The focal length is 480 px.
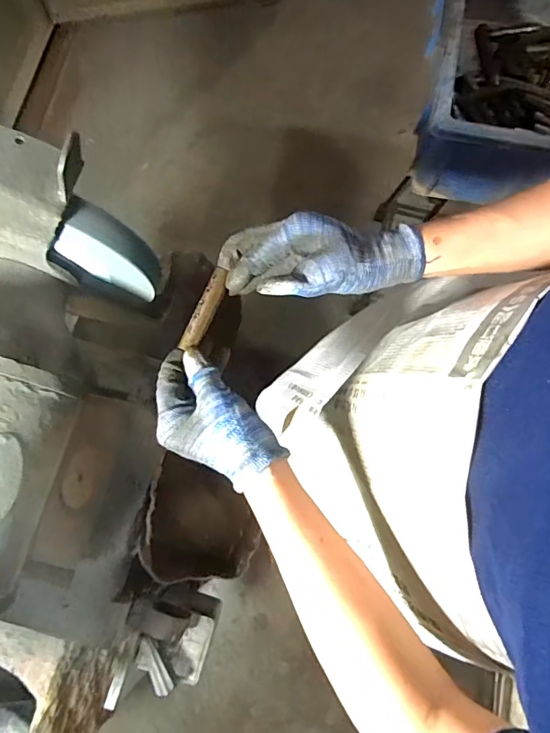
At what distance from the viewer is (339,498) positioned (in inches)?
20.63

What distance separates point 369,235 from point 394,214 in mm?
1168

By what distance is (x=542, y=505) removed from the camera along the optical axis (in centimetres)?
23.6

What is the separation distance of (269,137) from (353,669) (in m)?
1.498

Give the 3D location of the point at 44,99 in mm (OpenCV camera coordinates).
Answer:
(-772, -895, 1565)

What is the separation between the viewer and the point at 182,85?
1.658 meters

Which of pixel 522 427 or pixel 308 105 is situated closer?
pixel 522 427

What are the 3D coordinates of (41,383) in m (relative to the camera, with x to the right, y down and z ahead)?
(-0.178, 0.012, 0.364)

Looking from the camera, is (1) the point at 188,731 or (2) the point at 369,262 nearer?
(2) the point at 369,262

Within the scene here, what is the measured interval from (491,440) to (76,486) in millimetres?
411

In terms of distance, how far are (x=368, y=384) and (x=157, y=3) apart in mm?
1684

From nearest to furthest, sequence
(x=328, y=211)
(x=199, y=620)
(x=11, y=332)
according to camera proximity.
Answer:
(x=11, y=332) → (x=199, y=620) → (x=328, y=211)

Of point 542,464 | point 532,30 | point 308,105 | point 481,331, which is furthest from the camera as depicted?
point 308,105

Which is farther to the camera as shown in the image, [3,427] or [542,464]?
[3,427]

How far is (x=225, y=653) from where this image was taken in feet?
4.118

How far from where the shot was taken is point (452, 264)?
38.2cm

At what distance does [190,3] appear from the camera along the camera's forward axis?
156.2 centimetres

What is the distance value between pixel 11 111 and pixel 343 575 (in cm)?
179.8

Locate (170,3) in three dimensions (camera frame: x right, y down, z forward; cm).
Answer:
(-34.3, -119.0, 152.4)

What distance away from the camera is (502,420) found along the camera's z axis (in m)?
0.280

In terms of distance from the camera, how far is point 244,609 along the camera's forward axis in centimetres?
137.4

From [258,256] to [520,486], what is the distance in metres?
0.245

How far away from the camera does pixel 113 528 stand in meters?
0.560
